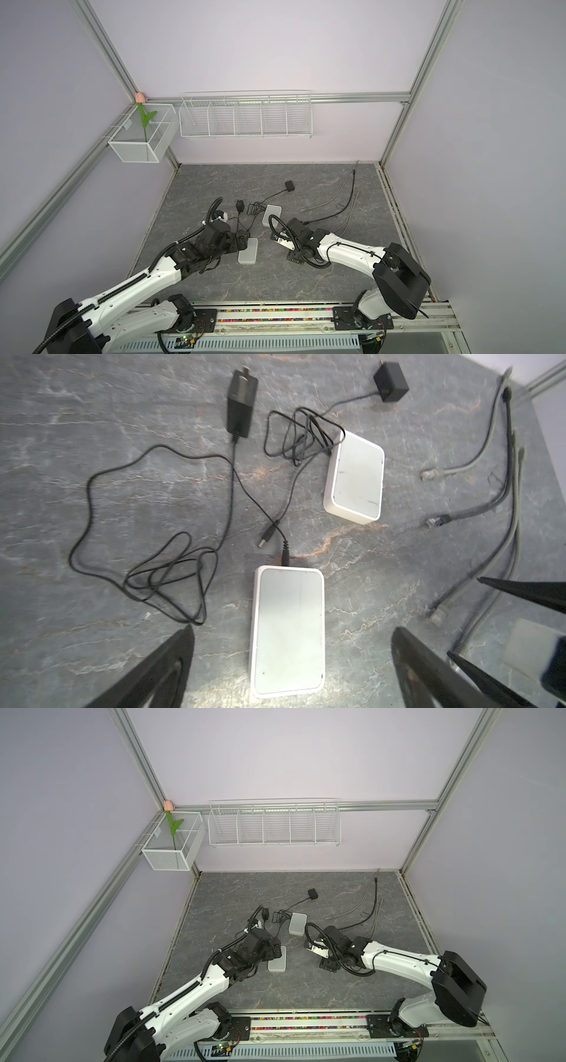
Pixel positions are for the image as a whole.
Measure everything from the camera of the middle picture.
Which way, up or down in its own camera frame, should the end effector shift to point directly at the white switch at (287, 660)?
down
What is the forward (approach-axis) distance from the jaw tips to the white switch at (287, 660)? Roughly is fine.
2 inches
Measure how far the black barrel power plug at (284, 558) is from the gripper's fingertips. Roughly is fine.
5 inches
